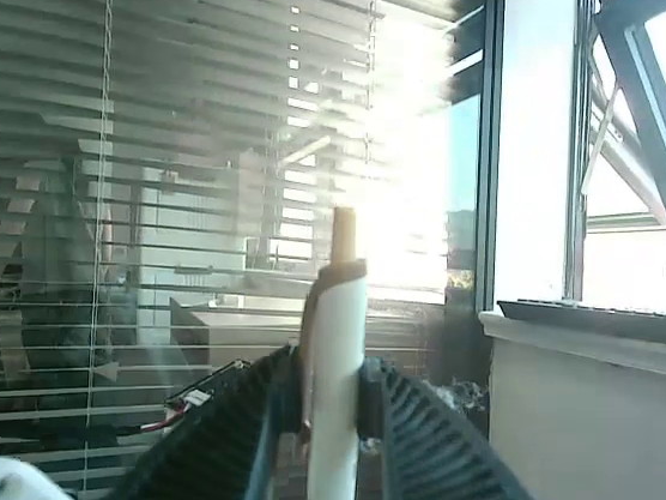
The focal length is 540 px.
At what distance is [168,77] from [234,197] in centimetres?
15.3

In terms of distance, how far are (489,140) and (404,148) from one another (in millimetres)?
125

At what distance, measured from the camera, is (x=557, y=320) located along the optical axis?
0.586m

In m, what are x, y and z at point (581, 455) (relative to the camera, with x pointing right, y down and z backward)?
(0.280, 0.231, -0.594)

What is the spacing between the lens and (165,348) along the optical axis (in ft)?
2.112

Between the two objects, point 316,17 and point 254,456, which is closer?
point 254,456

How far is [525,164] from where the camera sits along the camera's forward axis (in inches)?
30.64

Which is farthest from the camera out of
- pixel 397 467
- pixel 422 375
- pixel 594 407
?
pixel 422 375

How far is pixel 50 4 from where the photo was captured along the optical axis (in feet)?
1.949

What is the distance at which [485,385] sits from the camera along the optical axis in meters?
0.748

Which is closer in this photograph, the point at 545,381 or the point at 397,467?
the point at 397,467

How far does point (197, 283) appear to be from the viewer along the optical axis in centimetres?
65.7

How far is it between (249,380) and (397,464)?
0.125 feet

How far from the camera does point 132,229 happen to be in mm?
628

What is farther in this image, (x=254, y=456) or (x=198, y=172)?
(x=198, y=172)

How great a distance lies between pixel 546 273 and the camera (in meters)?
0.777

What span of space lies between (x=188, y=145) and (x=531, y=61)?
19.61 inches

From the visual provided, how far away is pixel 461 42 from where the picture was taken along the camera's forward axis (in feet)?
2.533

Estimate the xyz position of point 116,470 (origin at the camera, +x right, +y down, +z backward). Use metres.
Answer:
(-0.243, 0.249, -0.620)

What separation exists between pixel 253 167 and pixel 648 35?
0.584 m

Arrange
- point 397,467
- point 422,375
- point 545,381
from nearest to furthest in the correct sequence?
1. point 397,467
2. point 545,381
3. point 422,375

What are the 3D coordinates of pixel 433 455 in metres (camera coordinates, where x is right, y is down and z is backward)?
(0.017, 0.035, -0.090)

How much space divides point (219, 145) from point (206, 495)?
0.610m
